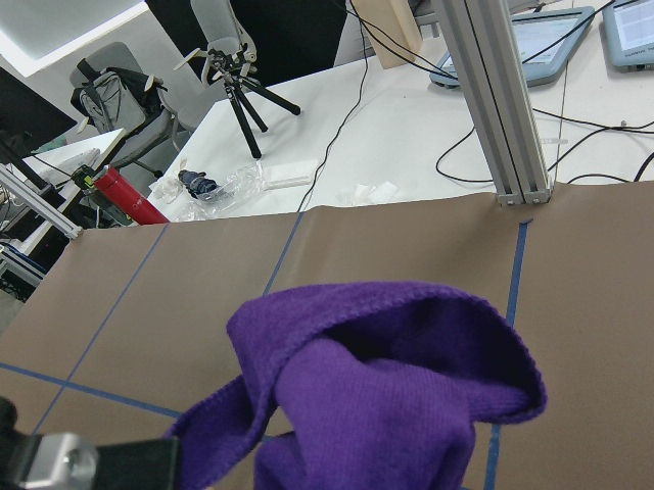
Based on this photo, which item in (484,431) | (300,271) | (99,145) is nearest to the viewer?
(484,431)

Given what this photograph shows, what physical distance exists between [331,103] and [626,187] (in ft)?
2.850

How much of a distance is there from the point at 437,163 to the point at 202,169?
767 mm

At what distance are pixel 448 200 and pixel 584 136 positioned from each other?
0.971 ft

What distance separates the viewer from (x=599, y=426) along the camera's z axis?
446mm

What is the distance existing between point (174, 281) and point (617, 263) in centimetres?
76.2

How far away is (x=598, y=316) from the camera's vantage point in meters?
0.509

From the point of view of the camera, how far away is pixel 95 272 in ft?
3.729

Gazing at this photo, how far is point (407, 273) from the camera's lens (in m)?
0.674

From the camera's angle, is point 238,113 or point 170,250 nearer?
point 170,250

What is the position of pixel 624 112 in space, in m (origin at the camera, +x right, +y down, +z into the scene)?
(0.501, -0.221, 0.796)

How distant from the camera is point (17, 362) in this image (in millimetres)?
1046

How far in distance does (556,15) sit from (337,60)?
0.652 meters

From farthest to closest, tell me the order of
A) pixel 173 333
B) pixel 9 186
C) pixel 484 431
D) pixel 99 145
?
pixel 99 145, pixel 9 186, pixel 173 333, pixel 484 431

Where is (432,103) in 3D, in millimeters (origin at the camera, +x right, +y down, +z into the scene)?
(239, -321, 1083)

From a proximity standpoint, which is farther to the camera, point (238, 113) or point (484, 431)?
point (238, 113)

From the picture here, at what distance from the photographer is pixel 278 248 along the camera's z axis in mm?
851

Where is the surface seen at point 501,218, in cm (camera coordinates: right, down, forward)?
(23.8, -3.4, 65.0)

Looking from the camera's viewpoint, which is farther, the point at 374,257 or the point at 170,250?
the point at 170,250

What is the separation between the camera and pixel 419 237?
70.5cm

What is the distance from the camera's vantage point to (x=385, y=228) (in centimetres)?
75.2

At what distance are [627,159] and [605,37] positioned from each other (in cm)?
34.2

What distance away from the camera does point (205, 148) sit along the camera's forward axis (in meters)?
1.511
